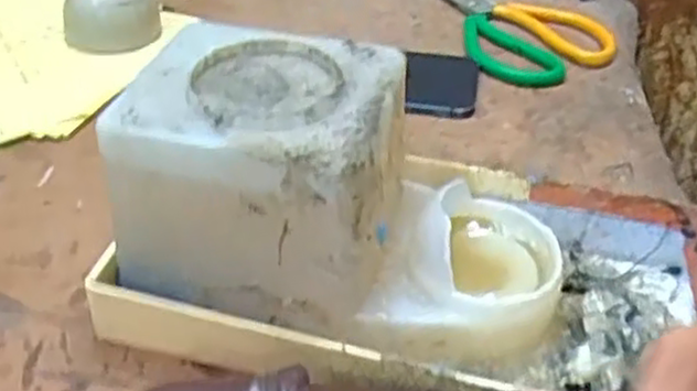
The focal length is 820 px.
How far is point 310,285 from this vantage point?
354mm

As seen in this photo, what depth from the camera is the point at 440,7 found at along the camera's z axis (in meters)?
0.667

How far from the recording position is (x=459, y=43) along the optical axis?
64.8cm

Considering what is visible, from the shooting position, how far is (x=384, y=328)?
36.1cm

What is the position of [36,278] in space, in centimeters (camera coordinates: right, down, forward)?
(-15.9, 4.1, 42.4)

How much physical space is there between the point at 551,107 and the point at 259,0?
0.864 ft

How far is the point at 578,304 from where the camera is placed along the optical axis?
407 mm

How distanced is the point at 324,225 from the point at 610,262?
184mm

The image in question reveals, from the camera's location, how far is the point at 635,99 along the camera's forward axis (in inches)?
22.42

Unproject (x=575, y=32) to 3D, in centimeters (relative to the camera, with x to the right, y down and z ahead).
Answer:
(17.9, -13.0, 63.7)

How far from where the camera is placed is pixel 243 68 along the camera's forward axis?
369 mm

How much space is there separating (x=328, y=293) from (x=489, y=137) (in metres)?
0.217

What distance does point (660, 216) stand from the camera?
0.420 meters

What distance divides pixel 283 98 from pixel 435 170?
0.114 meters

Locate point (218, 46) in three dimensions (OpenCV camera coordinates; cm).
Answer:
(-6.0, -6.9, 37.3)

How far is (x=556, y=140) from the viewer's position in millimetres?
529
